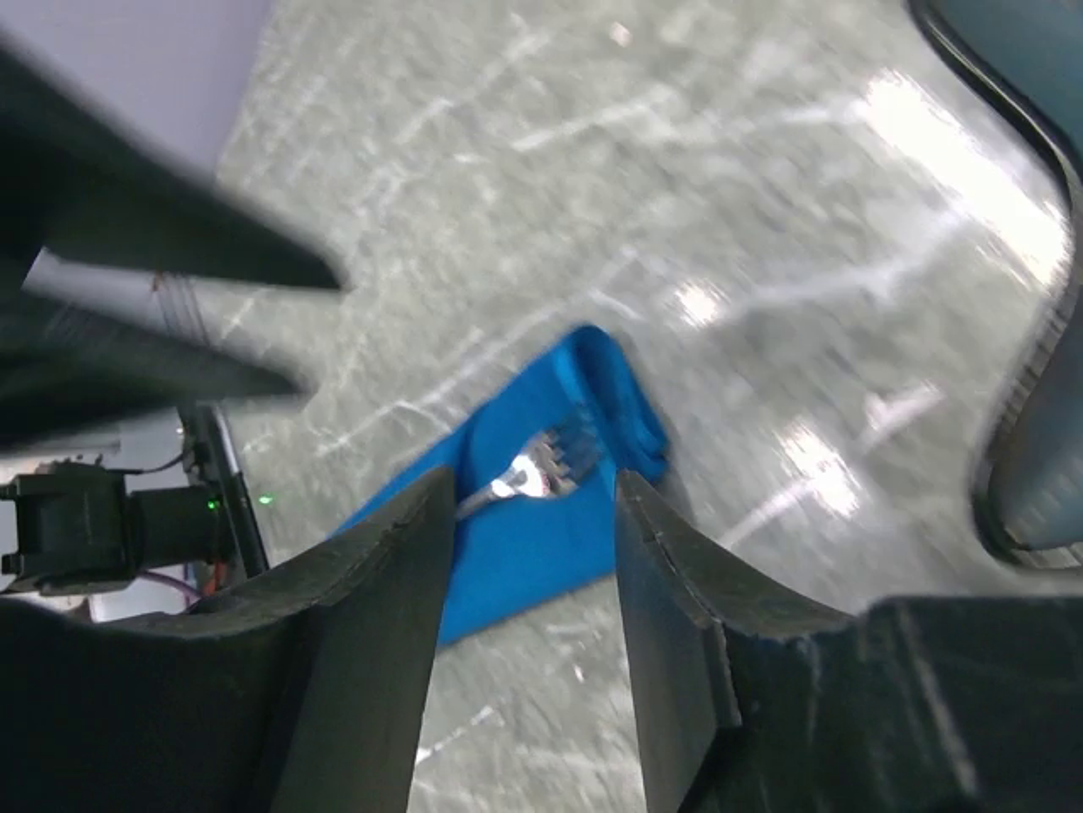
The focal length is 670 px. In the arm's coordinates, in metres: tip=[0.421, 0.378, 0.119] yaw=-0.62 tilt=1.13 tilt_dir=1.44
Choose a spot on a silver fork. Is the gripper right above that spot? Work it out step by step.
Silver fork: at (550, 466)
Spot straight below the gripper: (753, 470)
Offset right in the image ≈ -0.080 m
Offset up in the image ≈ -0.001 m
Image right, in the arm's axes = (cos(yaw), sin(yaw)) = (cos(-0.62), sin(-0.62)) = (0.814, -0.581)
Image up, in the arm's axes = (-sin(yaw), cos(yaw)) = (0.581, 0.814)
Move = offset right * image right + offset up * image up = -0.080 * (0.814, -0.581) + (-0.001) * (0.581, 0.814) = (-0.066, 0.046) m
Goal = tip + move = (0.421, 0.378) + (-0.066, 0.046) = (0.355, 0.424) m
Length of the move = sqrt((-0.066)^2 + 0.046^2) = 0.080 m
Lined up (within 0.02 m)? 0.080 >= 0.02, so no
